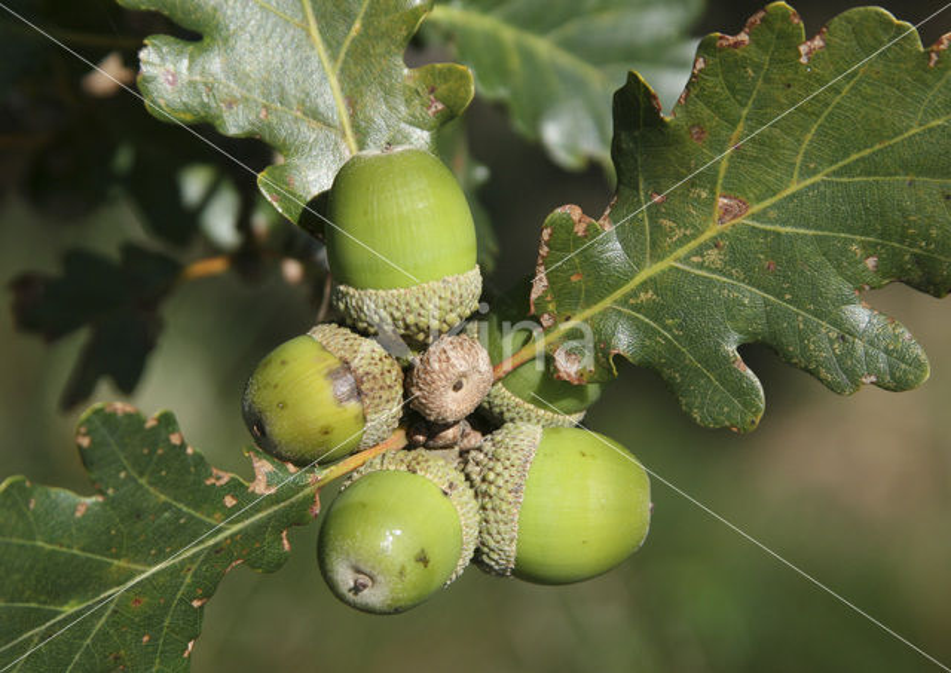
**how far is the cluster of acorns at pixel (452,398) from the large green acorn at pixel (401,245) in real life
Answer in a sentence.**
The large green acorn at pixel (401,245) and the cluster of acorns at pixel (452,398) sit about 0.8 inches from each other.

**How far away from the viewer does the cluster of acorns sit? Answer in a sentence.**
The depth of the cluster of acorns is 6.8 inches.

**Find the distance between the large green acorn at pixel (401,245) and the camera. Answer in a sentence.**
The camera sees the large green acorn at pixel (401,245) at a depth of 6.7 inches.

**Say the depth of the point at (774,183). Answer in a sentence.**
The depth of the point at (774,183) is 6.7 inches.

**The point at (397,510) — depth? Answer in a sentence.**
The point at (397,510) lies at roughly 6.6 inches from the camera.

